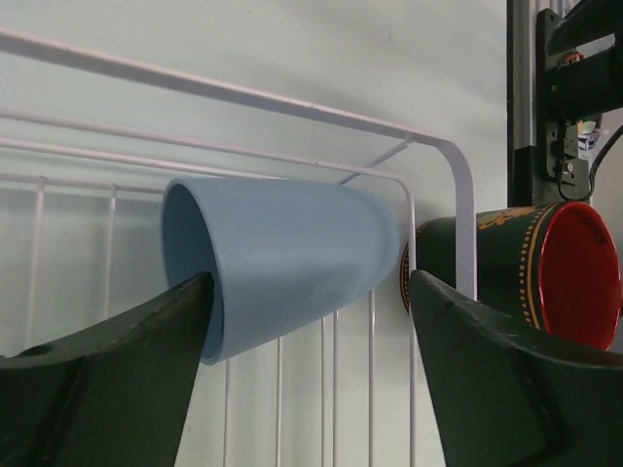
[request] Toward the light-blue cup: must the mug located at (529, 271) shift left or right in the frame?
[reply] left
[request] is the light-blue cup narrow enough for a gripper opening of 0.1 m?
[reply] Yes.
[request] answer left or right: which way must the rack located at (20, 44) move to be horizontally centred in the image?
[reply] right
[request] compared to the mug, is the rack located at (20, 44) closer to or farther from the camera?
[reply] closer
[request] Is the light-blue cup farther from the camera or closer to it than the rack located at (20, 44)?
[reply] farther
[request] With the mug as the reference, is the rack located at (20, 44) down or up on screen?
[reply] up
